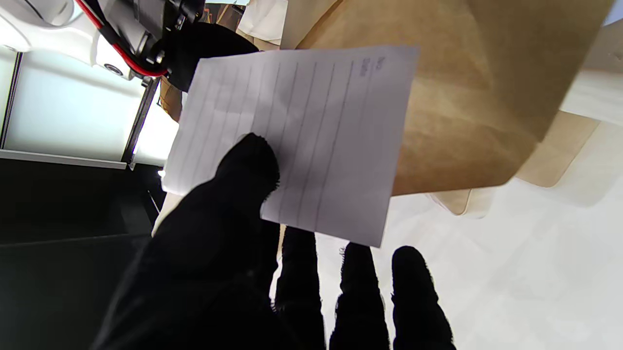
Of the point at (129,124) and the point at (50,208), the more remote from the camera is the point at (129,124).
The point at (137,96) lies at a distance from the point at (21,87) of about 0.9 metres.
In camera coordinates, the point at (53,104) has a depth of 2.6 metres.
The distance between the camera and the point at (137,96) comes out to 3.0 metres.
In this image, the depth of the point at (511,190) is roughly 0.4 metres.
A string stretched from the point at (53,104) to the point at (44,76) would measure 0.3 metres.
From the viewpoint of this photo, the point at (44,76) is 2.4 metres away.
